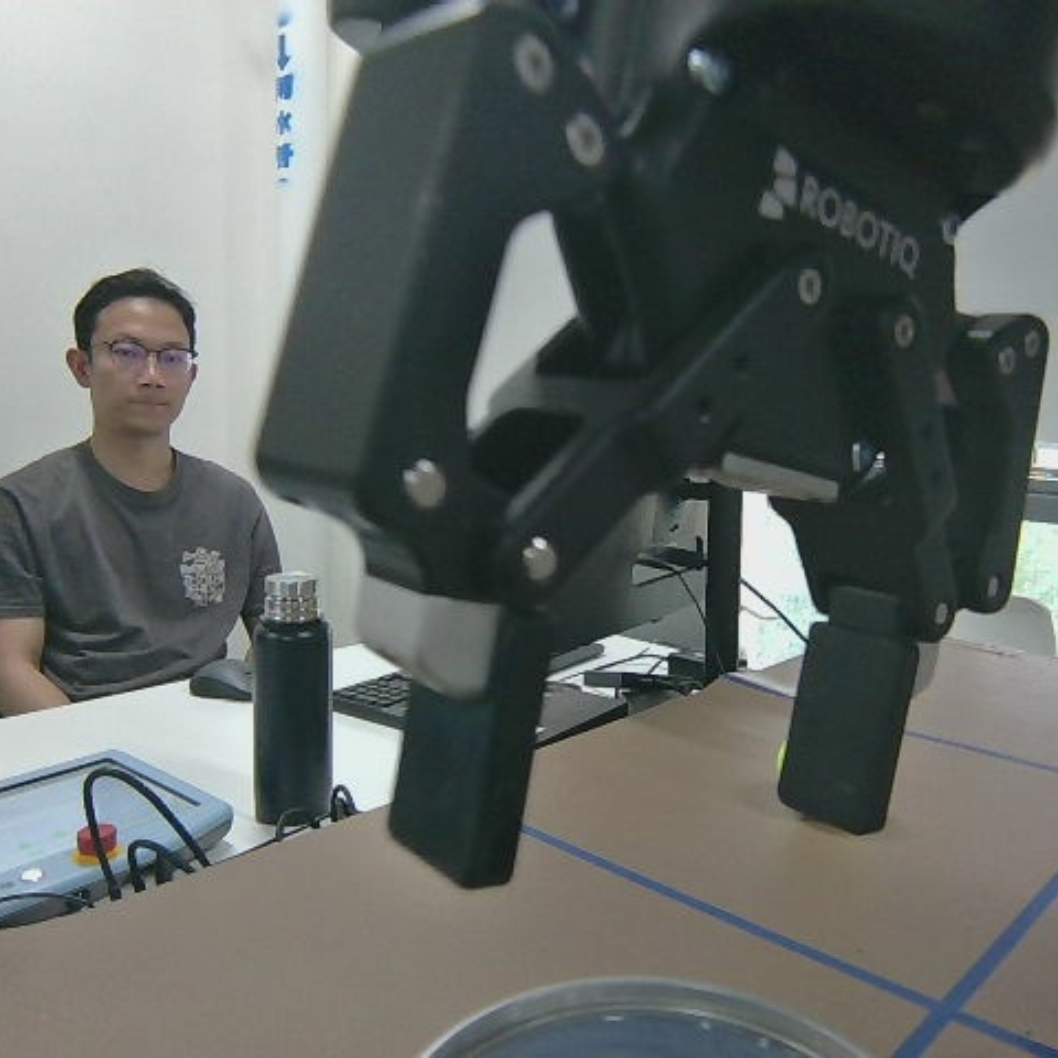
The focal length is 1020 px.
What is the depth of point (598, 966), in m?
0.55
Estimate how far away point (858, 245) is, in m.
0.15
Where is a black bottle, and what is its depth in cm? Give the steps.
Position in the image: (292, 633)
Edges: (254, 698), (329, 698)
Apparent size = 329 − 254 = 75 px
Physical size ≈ 6.6 cm
Depth = focal length × physical size ÷ apparent size = 1020 × 6.6 ÷ 75 = 89.8 cm
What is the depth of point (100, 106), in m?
2.34
